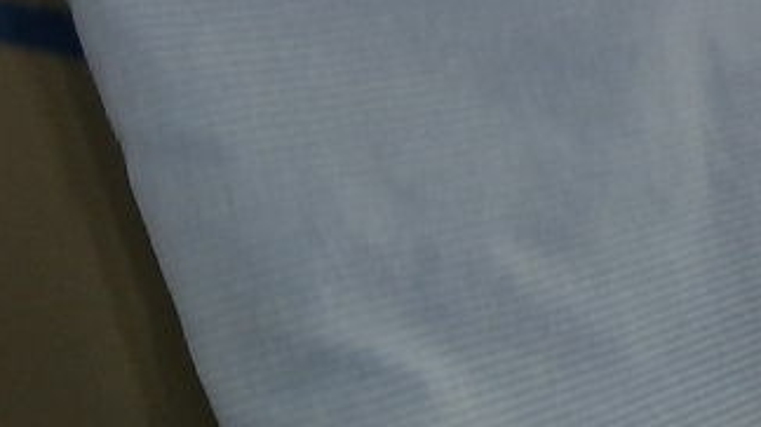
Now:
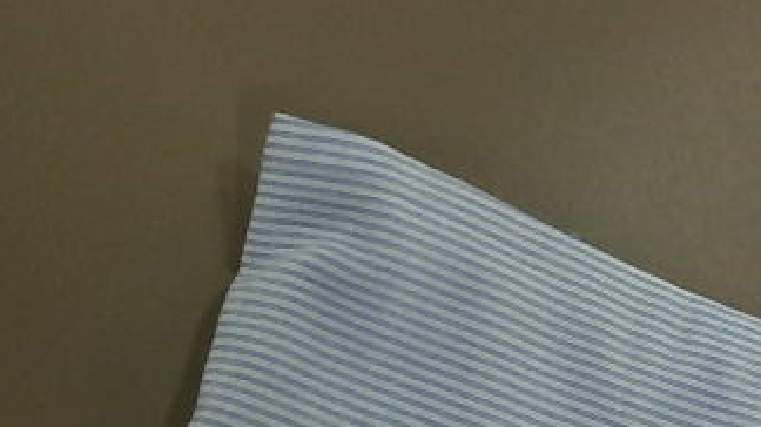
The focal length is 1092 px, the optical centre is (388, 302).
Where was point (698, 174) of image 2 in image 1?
out of view
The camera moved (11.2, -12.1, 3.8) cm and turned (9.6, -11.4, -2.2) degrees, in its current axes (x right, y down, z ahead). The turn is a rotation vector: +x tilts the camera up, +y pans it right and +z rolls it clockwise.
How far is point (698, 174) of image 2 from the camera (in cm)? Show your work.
In image 1: out of view, so can't triangulate
Depth by eye ≈ 25.8 cm
